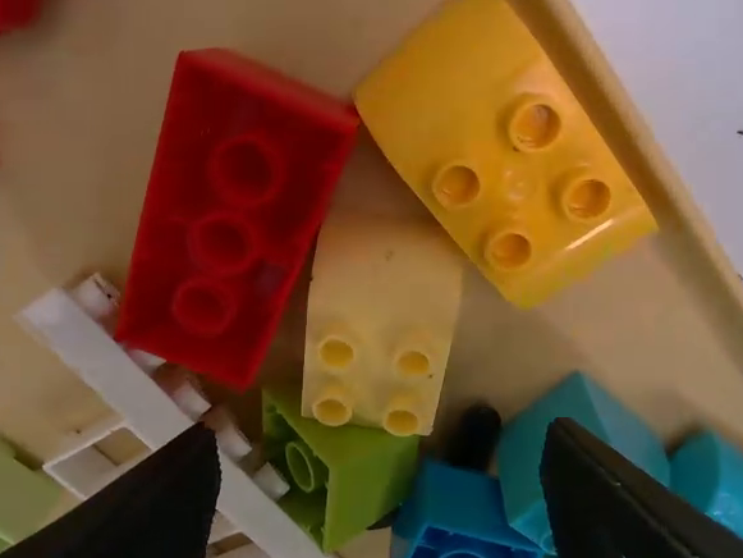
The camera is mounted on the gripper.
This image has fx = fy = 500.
> Does the bright yellow block near (x=484, y=97) stretch wider than 5.6 cm? Answer yes or no.
No
> Can you measure the bright yellow block near (x=484, y=97) to the pale yellow block near (x=383, y=278)?
4.2 cm
> Length of the bright yellow block near (x=484, y=97)?
5.8 cm
